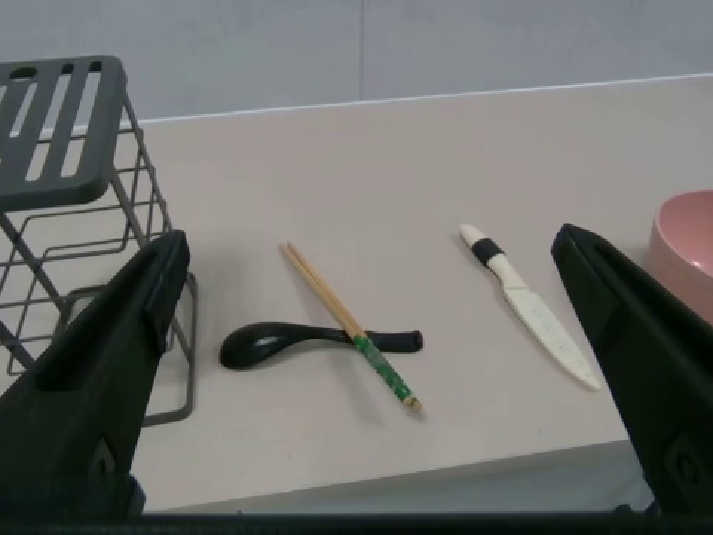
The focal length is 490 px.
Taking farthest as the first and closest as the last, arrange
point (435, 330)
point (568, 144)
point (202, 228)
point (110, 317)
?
point (568, 144) → point (202, 228) → point (435, 330) → point (110, 317)

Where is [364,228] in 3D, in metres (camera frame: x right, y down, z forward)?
(0.008, -0.042, 0.526)

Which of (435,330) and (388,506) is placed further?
(435,330)

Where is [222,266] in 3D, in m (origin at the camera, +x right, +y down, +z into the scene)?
(-0.133, 0.000, 0.480)

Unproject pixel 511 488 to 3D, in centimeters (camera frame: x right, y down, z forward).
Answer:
(11.1, 15.8, 35.0)

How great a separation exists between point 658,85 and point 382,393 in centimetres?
78.5

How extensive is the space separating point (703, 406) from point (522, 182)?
0.551 meters

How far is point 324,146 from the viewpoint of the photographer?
67.6 cm

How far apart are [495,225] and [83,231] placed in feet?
1.470

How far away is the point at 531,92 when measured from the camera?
81.3 cm

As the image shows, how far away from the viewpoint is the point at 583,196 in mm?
572

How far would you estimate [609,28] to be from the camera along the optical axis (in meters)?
0.785

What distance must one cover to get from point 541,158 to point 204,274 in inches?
17.64

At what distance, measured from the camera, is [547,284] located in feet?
1.503

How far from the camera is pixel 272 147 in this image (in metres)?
0.674

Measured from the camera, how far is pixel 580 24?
77.3cm

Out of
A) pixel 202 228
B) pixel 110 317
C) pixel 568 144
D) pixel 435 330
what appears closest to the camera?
pixel 110 317

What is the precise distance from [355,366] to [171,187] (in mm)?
357

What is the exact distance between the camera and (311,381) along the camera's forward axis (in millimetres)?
375

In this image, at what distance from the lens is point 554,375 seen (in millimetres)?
381

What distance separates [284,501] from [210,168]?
1.472 ft

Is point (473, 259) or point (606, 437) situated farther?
point (473, 259)
